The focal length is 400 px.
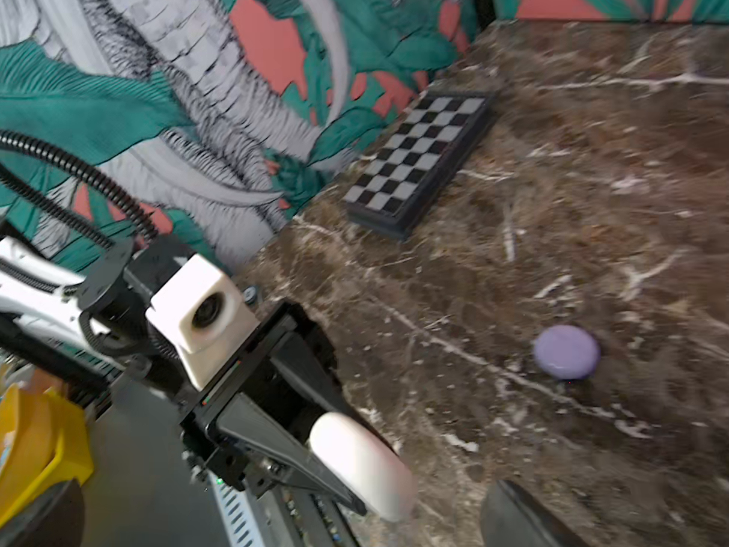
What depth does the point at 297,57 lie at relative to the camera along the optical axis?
676 millimetres

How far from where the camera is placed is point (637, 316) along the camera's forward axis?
446mm

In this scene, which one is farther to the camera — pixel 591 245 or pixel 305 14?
pixel 305 14

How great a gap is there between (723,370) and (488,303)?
0.188m

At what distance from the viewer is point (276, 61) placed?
0.656m

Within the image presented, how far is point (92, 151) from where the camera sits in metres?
0.544

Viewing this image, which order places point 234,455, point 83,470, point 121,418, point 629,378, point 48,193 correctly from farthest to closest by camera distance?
point 121,418
point 83,470
point 48,193
point 629,378
point 234,455

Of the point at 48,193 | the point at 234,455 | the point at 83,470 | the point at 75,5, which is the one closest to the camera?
the point at 234,455

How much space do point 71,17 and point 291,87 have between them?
1.124ft

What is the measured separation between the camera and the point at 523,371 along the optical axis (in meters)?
0.454

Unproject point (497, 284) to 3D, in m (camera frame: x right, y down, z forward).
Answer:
(0.147, 0.012, 0.518)

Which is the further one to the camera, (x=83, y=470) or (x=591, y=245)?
(x=83, y=470)

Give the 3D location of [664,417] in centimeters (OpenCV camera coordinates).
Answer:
(23.8, 11.0, 39.5)

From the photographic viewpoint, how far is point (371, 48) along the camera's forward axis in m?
0.752

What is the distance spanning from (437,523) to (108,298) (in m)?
0.349

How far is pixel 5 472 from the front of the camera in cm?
49.0

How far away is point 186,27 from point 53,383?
27.64 inches

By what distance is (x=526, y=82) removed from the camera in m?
0.698

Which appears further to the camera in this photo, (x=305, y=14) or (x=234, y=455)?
(x=305, y=14)

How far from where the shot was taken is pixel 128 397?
660 millimetres

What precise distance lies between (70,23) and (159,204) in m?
0.270

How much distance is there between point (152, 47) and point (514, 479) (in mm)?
665

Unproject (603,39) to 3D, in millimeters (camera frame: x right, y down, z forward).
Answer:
(338, -321, 679)
